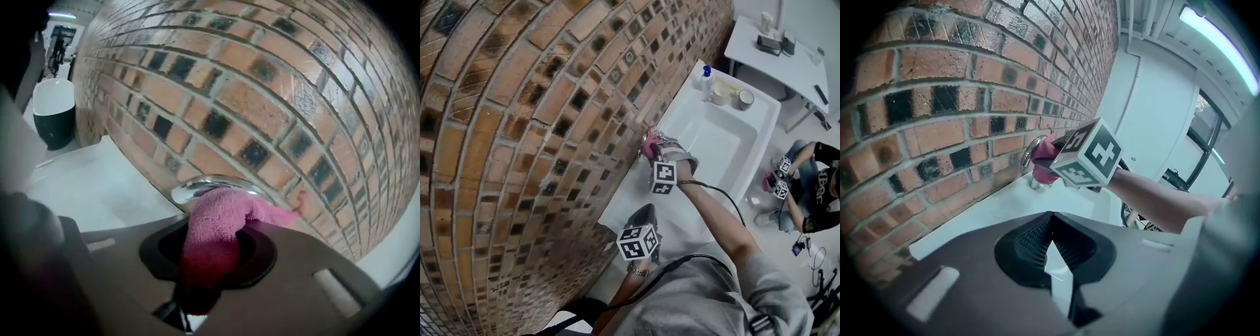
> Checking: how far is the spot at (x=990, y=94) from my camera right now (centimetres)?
15.5 cm.
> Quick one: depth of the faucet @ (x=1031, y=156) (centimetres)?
About 24.8 cm.
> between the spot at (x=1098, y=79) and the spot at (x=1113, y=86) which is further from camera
The spot at (x=1113, y=86) is more distant.
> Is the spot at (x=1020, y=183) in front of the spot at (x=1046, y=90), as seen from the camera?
no
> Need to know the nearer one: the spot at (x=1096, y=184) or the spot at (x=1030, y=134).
The closer one is the spot at (x=1096, y=184).
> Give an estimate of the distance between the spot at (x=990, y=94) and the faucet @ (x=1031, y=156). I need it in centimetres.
roughly 16.8 cm
